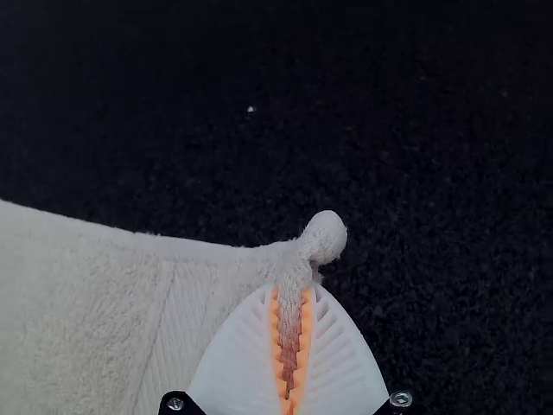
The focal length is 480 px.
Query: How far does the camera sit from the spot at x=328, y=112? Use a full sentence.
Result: Seen from the camera, the spot at x=328, y=112 lies at a depth of 18.7 centimetres.
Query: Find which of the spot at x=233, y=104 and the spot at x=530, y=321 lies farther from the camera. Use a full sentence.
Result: Of the two, the spot at x=233, y=104 and the spot at x=530, y=321, the farther is the spot at x=233, y=104.
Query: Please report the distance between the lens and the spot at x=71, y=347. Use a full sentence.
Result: The spot at x=71, y=347 lies at roughly 15.1 centimetres from the camera.
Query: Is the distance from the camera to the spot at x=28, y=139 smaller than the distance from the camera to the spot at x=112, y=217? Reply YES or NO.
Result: NO
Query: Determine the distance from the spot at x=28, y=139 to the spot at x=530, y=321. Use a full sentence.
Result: The spot at x=530, y=321 lies at a distance from the spot at x=28, y=139 of about 24.4 centimetres.
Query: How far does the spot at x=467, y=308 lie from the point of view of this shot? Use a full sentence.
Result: Looking through the camera, the spot at x=467, y=308 is about 13.6 centimetres away.
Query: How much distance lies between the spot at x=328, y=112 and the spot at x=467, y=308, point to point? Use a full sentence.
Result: A string stretched from the spot at x=328, y=112 to the spot at x=467, y=308 would measure 9.4 centimetres.
